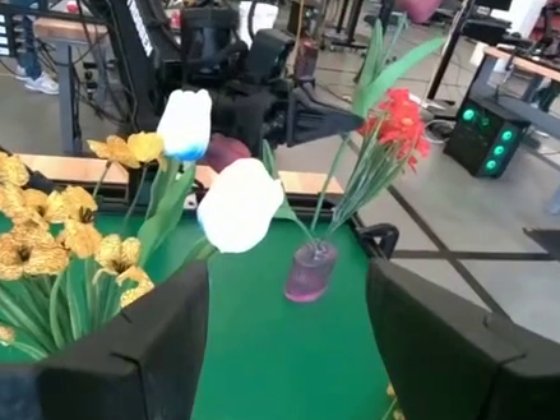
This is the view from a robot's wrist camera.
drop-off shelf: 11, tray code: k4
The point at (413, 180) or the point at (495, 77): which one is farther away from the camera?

the point at (495, 77)

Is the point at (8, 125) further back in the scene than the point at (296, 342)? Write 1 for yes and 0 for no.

1

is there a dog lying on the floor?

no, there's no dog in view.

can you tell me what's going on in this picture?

a gripper is held over a green tabletop with artificial-looking flowers and a small vase, with a cluttered workspace full of equipment behind it.

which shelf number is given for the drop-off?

the drop-off shelf is number 11.

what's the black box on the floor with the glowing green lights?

it looks like a desktop computer tower.

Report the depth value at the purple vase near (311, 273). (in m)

about 0.55 meters

